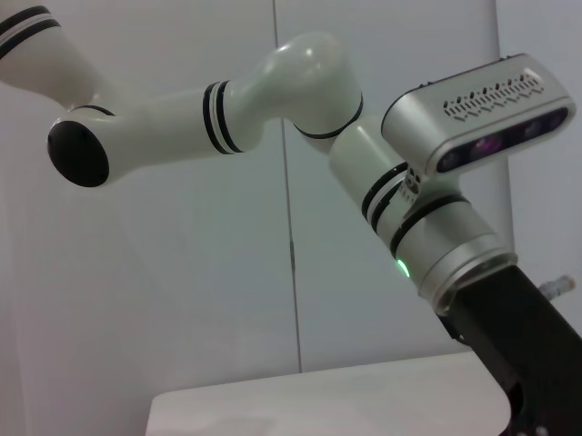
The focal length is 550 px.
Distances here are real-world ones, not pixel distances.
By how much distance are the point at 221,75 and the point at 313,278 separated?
13.47 inches

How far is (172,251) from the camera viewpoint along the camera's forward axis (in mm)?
823

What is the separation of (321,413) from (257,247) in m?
0.274

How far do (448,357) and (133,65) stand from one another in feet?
2.190

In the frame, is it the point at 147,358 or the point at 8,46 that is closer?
the point at 8,46

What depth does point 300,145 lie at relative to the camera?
858 millimetres

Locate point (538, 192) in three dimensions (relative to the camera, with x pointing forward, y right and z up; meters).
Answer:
(0.886, 0.385, 0.044)

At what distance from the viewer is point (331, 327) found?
0.883 meters

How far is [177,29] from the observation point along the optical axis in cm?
80.7

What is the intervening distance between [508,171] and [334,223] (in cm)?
32.0

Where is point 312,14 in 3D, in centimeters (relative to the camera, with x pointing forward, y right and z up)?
(85.2, 2.3, 31.5)

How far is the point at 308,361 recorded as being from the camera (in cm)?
87.6

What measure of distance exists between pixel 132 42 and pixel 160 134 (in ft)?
1.280

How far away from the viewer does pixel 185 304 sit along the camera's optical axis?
0.830m

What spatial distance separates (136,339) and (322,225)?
32.7cm

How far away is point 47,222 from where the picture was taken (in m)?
0.781

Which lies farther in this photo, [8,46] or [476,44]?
[476,44]

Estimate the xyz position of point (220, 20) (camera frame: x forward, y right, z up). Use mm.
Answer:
(820, -114, 295)

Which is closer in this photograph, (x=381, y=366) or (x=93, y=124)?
(x=93, y=124)

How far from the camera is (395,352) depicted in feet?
2.979

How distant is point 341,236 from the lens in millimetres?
880
